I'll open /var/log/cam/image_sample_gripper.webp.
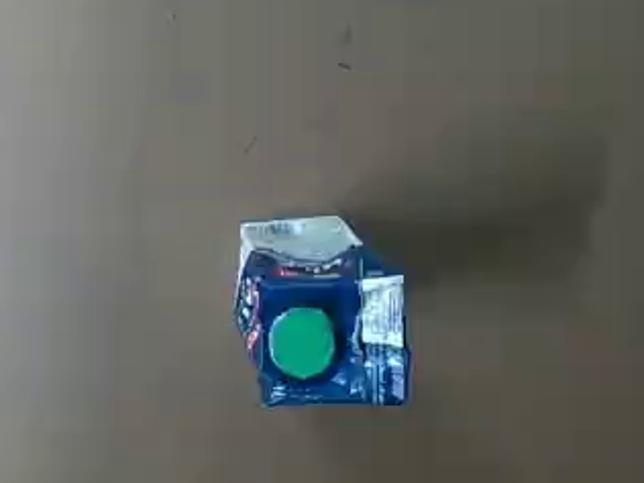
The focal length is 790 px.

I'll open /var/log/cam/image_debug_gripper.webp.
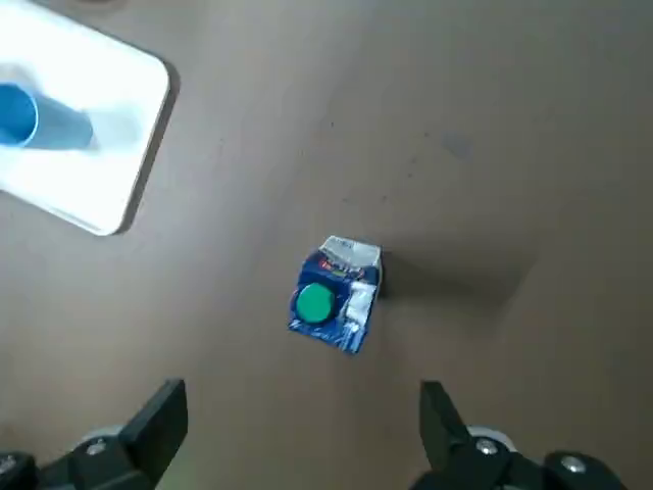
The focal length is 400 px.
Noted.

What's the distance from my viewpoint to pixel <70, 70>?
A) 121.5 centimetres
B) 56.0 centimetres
B) 56.0 centimetres
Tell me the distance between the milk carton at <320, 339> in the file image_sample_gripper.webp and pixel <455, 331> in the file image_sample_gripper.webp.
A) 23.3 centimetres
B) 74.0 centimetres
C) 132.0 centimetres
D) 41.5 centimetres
A) 23.3 centimetres
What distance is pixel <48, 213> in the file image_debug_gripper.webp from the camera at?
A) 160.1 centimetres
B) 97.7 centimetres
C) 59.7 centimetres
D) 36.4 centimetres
C) 59.7 centimetres
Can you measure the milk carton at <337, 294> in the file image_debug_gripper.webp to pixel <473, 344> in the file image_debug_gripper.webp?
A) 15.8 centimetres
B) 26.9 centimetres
B) 26.9 centimetres
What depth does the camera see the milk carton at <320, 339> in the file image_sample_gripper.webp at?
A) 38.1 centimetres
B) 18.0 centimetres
A) 38.1 centimetres
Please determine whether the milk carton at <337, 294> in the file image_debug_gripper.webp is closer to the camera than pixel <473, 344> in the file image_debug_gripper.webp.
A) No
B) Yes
B) Yes
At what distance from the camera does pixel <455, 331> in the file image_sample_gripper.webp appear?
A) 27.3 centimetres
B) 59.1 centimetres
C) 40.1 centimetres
B) 59.1 centimetres
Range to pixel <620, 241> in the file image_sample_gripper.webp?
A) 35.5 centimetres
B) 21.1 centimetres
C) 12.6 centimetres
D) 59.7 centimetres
D) 59.7 centimetres
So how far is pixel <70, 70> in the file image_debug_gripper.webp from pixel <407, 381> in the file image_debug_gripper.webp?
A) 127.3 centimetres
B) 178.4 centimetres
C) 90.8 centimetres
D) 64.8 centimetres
D) 64.8 centimetres
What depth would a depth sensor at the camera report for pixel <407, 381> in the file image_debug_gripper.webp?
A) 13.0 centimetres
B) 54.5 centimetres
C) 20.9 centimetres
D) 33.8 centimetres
B) 54.5 centimetres
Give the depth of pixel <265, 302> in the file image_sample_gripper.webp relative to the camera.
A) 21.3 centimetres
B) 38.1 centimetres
B) 38.1 centimetres
